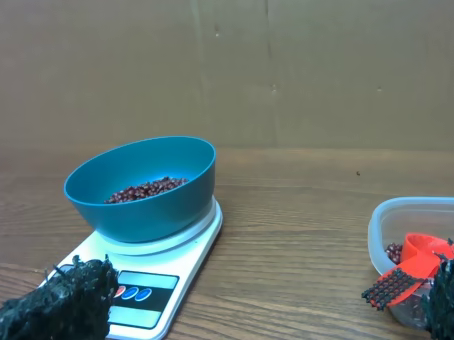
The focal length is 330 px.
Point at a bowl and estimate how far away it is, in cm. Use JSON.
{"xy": [140, 189], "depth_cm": 42.3}
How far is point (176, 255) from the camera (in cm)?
34.9
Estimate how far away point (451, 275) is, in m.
0.087
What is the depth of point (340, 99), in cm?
59.3
